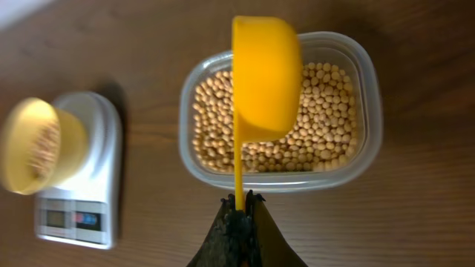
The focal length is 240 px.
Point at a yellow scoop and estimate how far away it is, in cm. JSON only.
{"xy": [266, 45], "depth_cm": 10.4}
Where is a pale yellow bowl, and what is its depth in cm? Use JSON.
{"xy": [33, 113], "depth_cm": 32.5}
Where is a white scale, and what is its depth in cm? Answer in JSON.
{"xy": [76, 219], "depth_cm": 33.8}
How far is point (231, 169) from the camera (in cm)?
20.6
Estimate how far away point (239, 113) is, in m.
0.105
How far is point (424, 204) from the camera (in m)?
0.195
